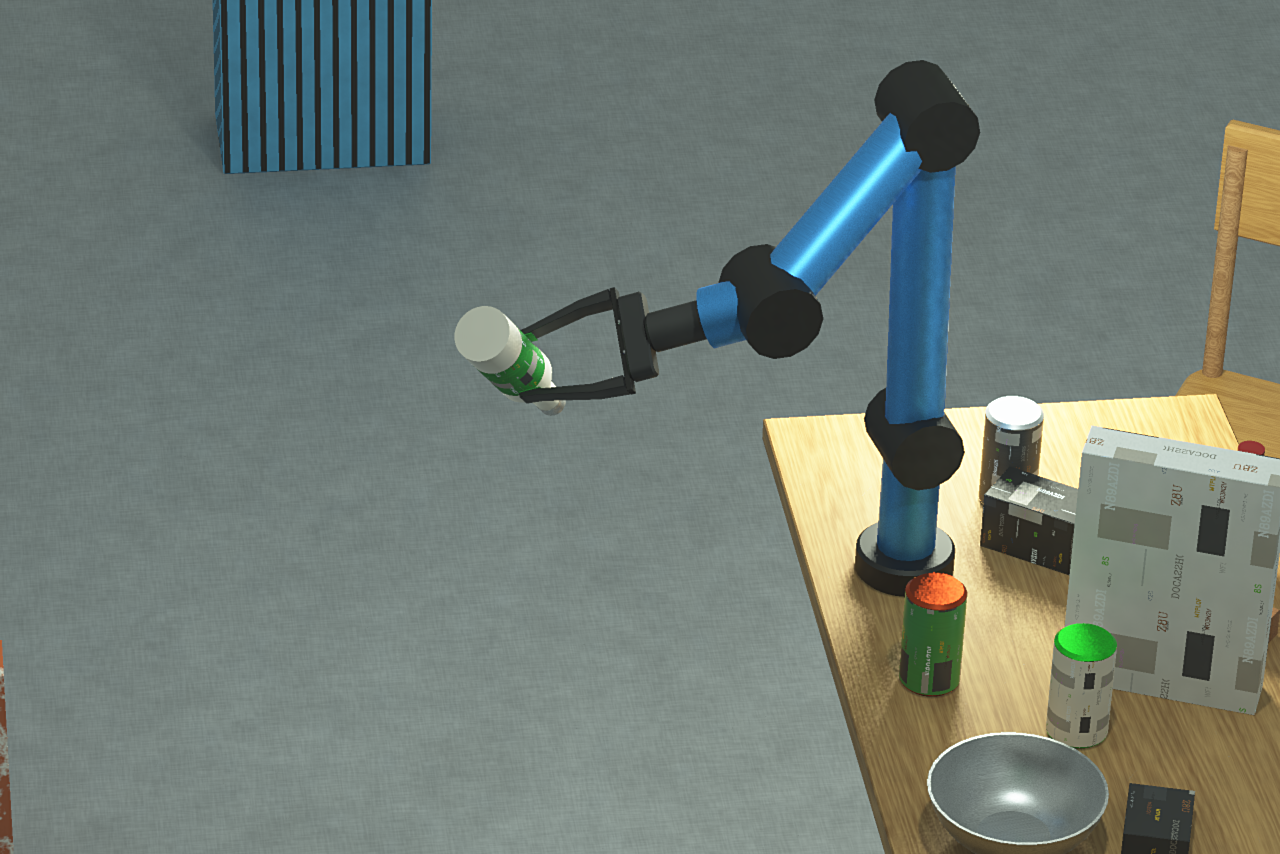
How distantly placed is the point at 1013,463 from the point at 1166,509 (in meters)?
0.395

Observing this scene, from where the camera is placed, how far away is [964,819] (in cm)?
491.2

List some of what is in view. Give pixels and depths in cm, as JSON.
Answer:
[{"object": "can", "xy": [933, 634], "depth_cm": 505.0}]

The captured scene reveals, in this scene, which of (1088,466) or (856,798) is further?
(856,798)

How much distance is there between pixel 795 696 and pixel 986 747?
1736 mm

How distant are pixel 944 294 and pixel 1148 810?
1.959 ft

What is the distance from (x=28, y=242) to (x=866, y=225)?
2.959 meters

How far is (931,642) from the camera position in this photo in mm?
5056

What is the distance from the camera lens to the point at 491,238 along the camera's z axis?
767.2 cm

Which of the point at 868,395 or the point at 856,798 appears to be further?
the point at 868,395

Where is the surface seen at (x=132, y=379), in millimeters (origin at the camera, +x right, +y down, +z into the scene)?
(-779, -73, 7296)

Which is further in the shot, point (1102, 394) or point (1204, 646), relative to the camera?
point (1102, 394)

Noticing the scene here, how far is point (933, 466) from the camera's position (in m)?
5.168

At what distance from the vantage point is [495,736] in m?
6.576

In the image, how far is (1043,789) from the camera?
16.210ft

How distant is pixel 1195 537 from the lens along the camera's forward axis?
498.8 centimetres

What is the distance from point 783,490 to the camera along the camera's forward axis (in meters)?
5.427

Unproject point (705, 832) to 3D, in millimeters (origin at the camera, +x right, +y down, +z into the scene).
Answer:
(88, 547, 6413)
